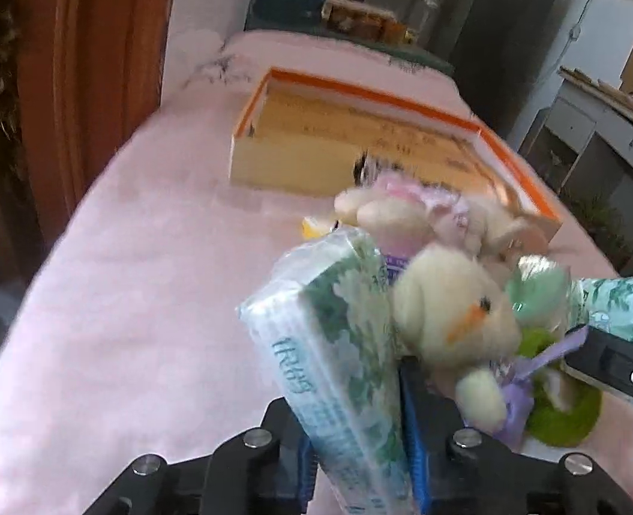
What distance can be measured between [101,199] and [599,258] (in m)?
0.49

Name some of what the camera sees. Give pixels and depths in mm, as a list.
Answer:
- green tissue pack (335,351): 73 mm
- cream plush (458,322): 119 mm
- open orange-rimmed box (368,134): 380 mm

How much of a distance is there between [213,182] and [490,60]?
2.48 meters

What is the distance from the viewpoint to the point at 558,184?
146.8 cm

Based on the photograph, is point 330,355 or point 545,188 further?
point 545,188

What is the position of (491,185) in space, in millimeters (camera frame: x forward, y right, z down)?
(361, 186, -80)

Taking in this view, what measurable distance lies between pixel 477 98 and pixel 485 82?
12.8cm

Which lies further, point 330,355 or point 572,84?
point 572,84

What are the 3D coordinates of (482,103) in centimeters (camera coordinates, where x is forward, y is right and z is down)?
(223.2, 112.5, -109.8)

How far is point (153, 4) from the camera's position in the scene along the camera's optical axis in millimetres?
261

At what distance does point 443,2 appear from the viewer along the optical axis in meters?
1.96

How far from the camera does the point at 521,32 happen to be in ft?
6.06

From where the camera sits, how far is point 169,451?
118 mm

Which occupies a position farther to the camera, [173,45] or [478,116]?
[478,116]

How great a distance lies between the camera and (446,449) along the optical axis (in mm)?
72

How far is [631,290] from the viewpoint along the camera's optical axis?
0.335ft

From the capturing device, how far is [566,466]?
0.06 meters

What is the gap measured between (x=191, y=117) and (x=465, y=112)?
547 millimetres
